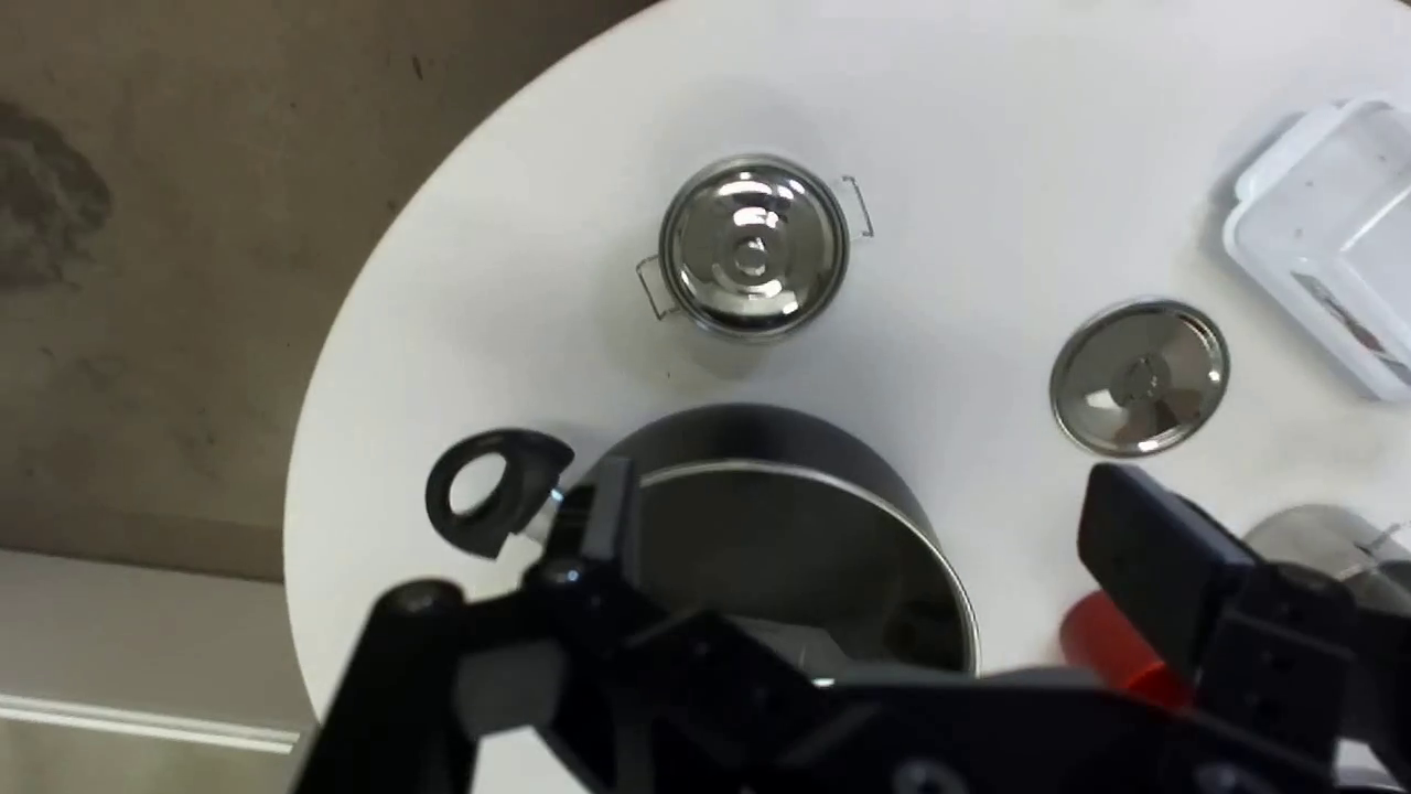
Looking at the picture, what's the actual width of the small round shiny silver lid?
9.7 cm
